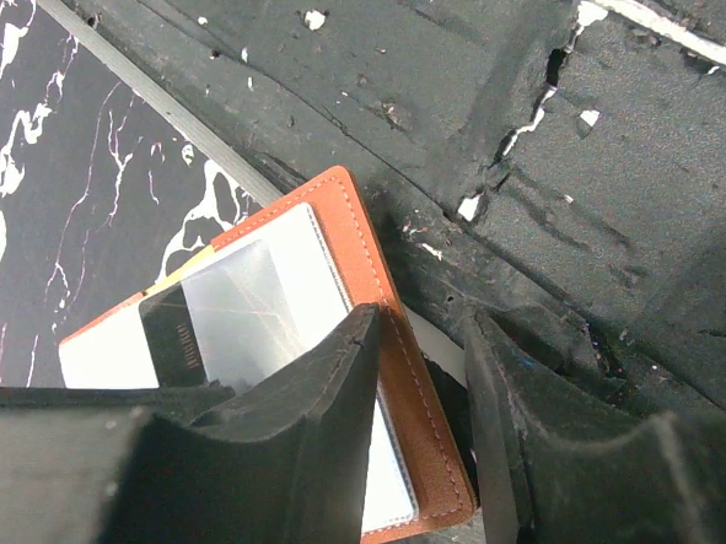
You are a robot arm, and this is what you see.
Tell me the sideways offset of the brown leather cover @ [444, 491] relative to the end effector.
Right 0.006 m.
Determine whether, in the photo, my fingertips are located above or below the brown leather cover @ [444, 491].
Above.
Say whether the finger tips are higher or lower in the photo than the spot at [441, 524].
Higher.
